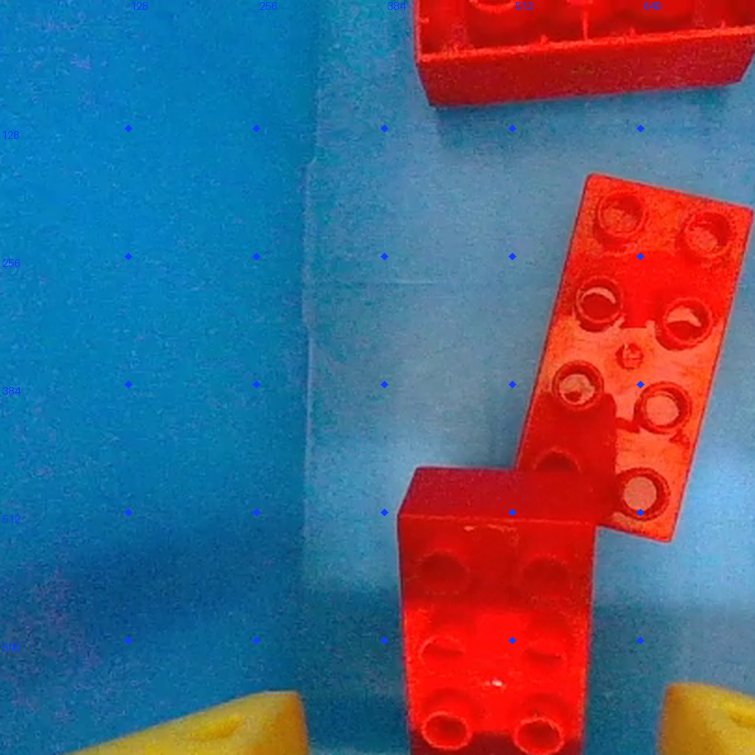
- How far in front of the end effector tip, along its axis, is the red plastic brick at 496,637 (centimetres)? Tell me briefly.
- That'd be 2.7 cm.
